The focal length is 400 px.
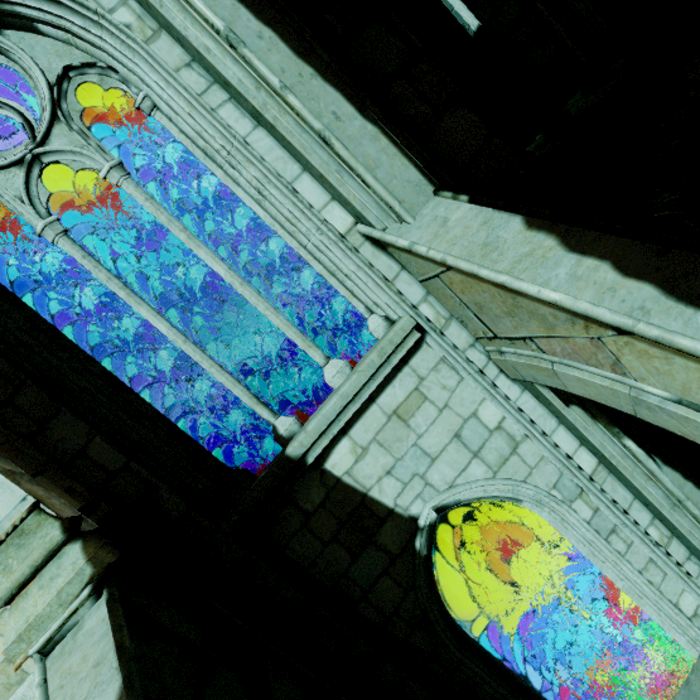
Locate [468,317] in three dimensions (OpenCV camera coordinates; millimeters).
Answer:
(1204, -332, 4012)

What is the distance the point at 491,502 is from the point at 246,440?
906cm

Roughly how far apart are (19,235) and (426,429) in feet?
15.7

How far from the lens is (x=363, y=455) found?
14.2ft

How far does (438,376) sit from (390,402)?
2.04ft

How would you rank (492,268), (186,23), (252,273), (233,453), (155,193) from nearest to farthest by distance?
(492,268), (186,23), (233,453), (155,193), (252,273)

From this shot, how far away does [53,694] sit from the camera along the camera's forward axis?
286 cm

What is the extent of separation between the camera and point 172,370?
4.63 metres

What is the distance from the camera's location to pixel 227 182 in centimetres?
425

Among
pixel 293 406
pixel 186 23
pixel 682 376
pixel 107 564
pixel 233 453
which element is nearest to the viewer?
pixel 682 376

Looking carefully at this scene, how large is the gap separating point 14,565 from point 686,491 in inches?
252

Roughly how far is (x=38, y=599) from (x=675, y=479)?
6049mm

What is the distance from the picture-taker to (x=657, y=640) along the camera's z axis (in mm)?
7527

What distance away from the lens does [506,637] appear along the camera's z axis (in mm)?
10082

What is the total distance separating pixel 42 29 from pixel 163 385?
3.61m

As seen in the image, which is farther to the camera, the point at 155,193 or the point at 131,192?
the point at 155,193

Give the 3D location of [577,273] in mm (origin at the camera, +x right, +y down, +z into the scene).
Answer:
(1531, -517, 2637)

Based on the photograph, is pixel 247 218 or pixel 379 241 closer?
pixel 379 241

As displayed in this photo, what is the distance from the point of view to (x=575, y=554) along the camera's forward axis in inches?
404

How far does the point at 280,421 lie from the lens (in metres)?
4.35

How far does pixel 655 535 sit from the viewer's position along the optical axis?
15.9 ft

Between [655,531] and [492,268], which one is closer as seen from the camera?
[492,268]

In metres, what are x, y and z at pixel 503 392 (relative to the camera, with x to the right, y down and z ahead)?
(1.69, 0.47, 4.37)
